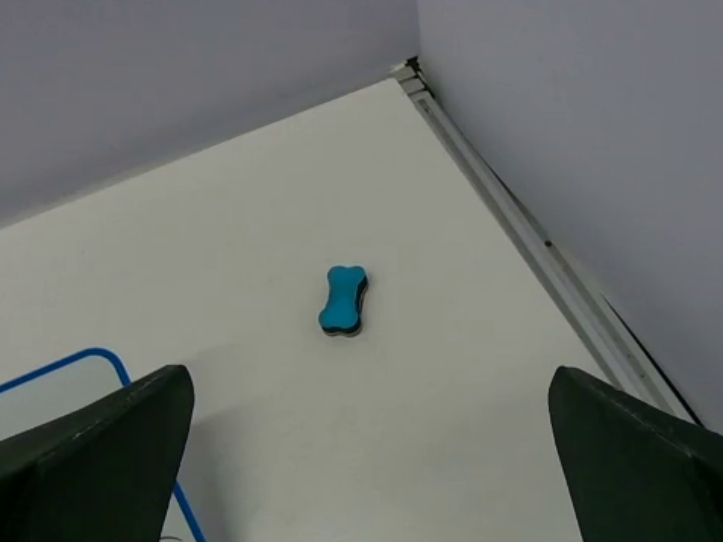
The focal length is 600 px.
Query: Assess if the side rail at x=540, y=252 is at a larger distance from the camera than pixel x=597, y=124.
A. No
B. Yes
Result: B
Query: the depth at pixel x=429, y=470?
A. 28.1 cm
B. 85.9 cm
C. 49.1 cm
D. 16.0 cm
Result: C
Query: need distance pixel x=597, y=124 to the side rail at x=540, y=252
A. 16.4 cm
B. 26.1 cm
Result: A
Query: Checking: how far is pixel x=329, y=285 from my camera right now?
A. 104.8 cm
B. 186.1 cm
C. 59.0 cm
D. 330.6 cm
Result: C
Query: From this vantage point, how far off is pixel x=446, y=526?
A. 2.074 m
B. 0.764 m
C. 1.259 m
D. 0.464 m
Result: D
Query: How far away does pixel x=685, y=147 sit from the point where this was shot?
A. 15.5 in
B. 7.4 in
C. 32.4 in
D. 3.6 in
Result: A
